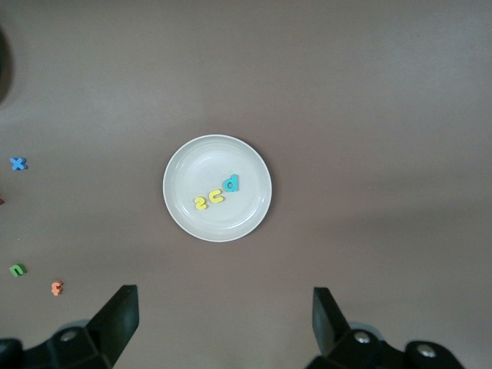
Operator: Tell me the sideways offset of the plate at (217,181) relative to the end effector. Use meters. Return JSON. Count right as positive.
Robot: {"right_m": -0.041}
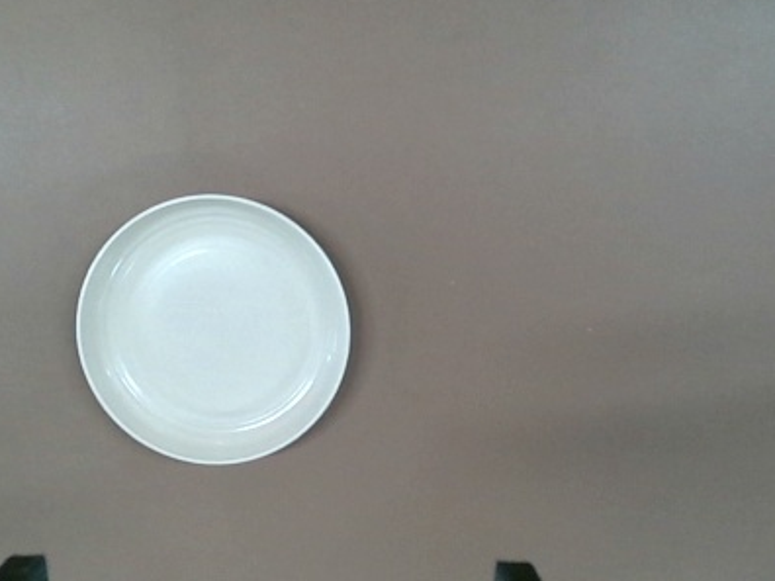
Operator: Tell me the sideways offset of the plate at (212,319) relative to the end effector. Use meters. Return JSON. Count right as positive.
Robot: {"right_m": -0.072}
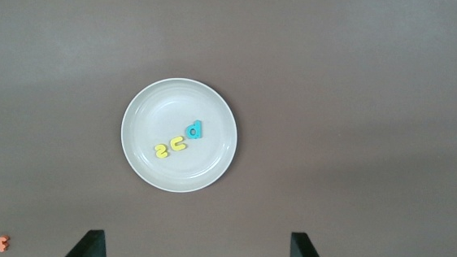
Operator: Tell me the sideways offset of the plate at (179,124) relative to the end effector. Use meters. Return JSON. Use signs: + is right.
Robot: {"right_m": -0.060}
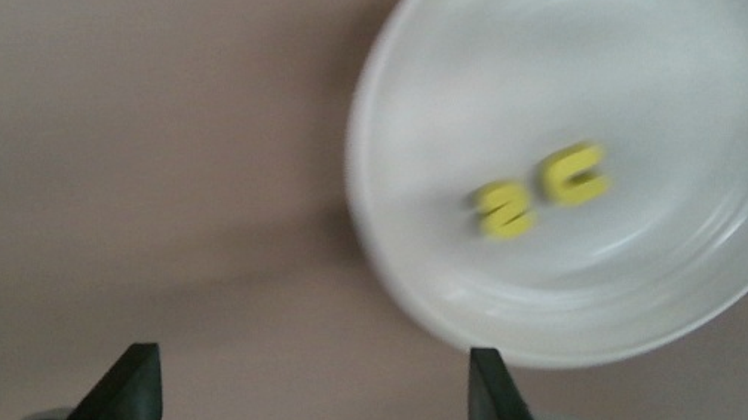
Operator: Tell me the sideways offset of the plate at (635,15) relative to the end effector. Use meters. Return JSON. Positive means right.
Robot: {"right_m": 0.122}
